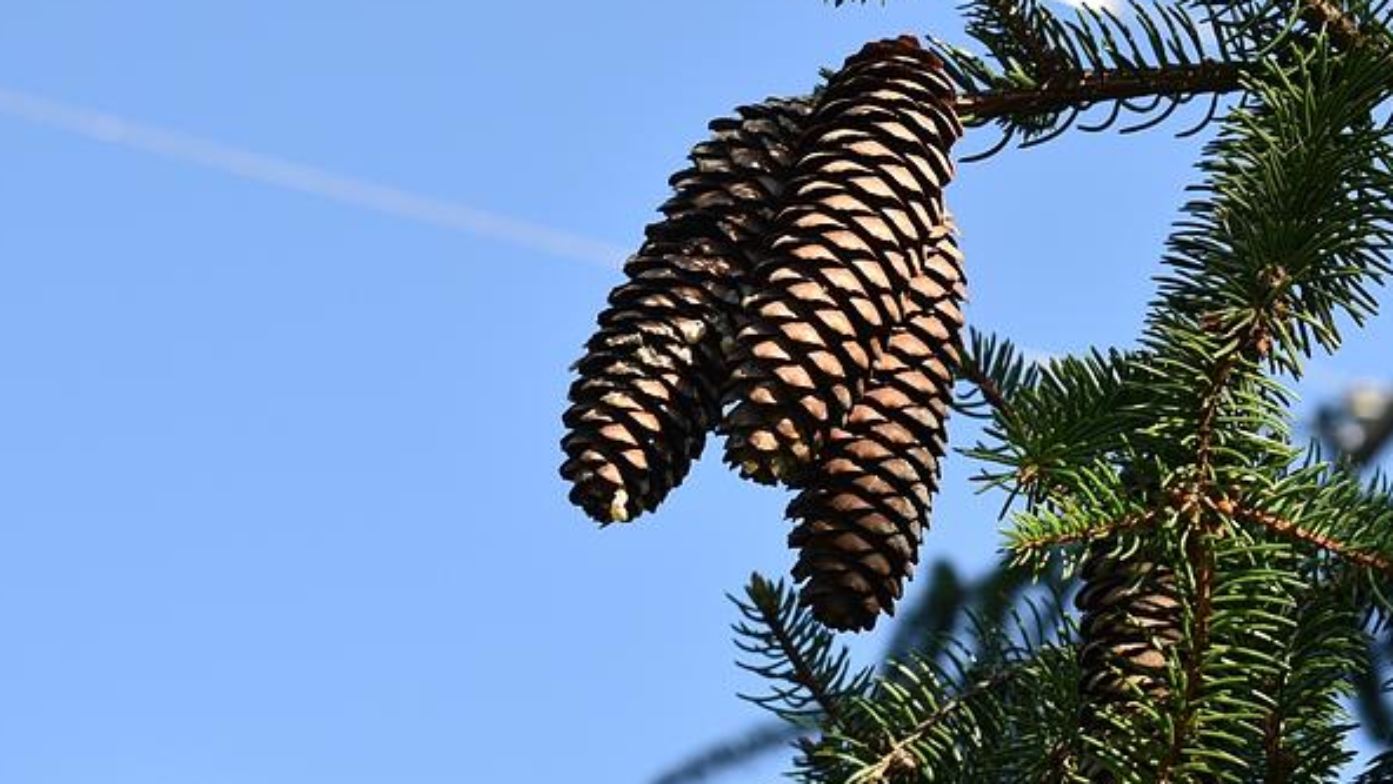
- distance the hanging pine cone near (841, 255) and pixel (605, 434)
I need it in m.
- Roughly 0.071 m in a straight line.
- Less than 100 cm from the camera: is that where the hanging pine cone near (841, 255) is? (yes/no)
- yes
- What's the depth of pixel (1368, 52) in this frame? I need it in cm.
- Approximately 90.4 cm.
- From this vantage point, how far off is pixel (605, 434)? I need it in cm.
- About 87.4 cm from the camera.
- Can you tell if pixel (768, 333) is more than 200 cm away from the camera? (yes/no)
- no
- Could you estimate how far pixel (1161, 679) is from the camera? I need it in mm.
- Its depth is about 850 mm.
